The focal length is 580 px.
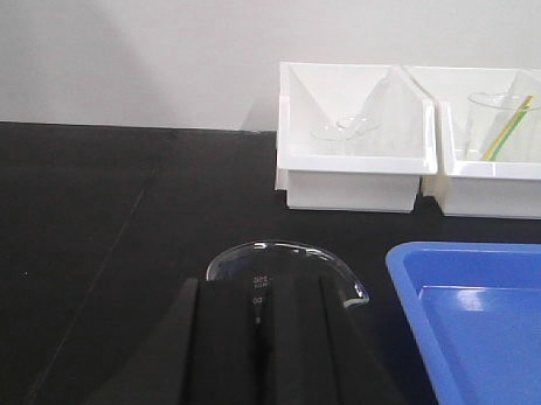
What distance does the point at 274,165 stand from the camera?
70.6 centimetres

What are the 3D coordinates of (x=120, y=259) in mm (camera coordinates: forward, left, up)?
(498, 129, -50)

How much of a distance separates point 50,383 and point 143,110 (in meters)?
0.530

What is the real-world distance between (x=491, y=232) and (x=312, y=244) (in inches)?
7.01

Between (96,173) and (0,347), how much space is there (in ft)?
1.013

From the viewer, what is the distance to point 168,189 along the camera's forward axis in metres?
0.633

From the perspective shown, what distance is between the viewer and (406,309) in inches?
15.29

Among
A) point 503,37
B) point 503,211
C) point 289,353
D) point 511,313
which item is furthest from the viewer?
point 503,37

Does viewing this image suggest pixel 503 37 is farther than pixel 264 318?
Yes

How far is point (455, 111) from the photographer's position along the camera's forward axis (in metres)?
0.743

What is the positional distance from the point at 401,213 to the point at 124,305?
298mm

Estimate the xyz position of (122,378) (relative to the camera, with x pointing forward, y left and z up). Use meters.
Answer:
(0.083, 0.021, -0.025)

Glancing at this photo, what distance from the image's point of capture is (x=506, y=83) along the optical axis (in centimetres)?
73.8

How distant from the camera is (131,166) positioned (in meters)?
0.691

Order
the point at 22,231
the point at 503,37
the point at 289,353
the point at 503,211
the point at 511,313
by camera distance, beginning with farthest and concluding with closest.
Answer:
the point at 503,37, the point at 503,211, the point at 22,231, the point at 511,313, the point at 289,353

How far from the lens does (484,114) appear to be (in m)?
0.709

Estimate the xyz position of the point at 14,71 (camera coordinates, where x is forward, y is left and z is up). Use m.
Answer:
(0.810, 0.367, 0.188)

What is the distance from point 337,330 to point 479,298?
1.295ft

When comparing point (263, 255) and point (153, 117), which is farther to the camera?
point (153, 117)

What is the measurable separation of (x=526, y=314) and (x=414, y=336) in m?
0.126

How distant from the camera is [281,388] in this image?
8.1cm

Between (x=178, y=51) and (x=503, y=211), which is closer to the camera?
(x=503, y=211)

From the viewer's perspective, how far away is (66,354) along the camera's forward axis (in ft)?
1.272
